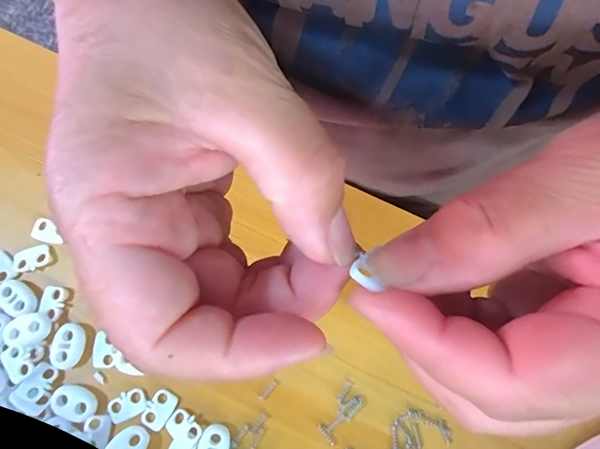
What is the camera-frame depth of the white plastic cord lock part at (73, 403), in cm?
20.0
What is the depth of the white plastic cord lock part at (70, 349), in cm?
20.6
